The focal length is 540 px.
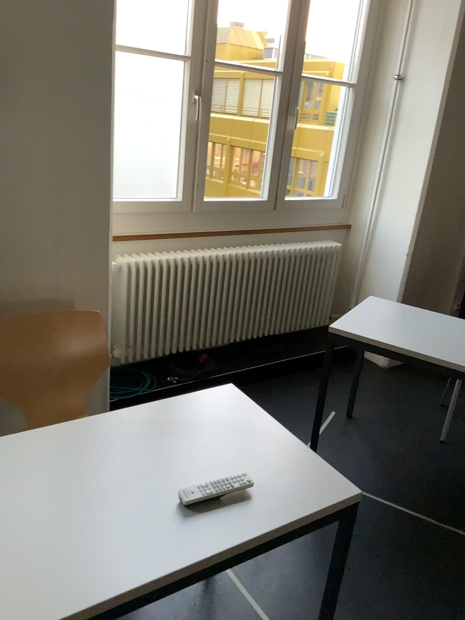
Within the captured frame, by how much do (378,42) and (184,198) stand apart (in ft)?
5.36

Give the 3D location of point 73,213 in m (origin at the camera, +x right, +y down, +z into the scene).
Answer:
(-0.64, -0.38, 2.13)

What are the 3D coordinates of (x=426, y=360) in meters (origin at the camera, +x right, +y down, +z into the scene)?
(0.79, 0.20, 2.19)

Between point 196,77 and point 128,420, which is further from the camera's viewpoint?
point 196,77

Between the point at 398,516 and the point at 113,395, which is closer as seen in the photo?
the point at 398,516

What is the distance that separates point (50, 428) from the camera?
57.7 inches

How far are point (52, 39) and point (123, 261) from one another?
1.16 m

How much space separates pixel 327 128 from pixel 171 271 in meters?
1.85

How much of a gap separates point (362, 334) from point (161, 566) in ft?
5.01

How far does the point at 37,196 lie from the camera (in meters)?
2.04

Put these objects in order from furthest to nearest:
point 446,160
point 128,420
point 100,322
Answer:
point 446,160
point 100,322
point 128,420

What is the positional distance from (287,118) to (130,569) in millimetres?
2770

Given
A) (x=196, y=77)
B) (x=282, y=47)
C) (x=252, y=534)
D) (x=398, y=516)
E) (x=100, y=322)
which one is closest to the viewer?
(x=252, y=534)

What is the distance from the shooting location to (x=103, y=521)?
1.15 m

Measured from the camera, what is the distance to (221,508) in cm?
124

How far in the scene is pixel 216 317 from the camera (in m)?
3.27

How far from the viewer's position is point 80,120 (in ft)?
6.60

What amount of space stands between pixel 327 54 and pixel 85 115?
2.47 m

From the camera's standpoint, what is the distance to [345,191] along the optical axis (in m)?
3.75

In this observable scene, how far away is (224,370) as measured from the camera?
328cm

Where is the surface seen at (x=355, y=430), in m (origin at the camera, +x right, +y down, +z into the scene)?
(0.68, 0.66, 2.96)

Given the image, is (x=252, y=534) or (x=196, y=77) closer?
(x=252, y=534)

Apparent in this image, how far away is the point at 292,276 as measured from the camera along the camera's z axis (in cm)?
350
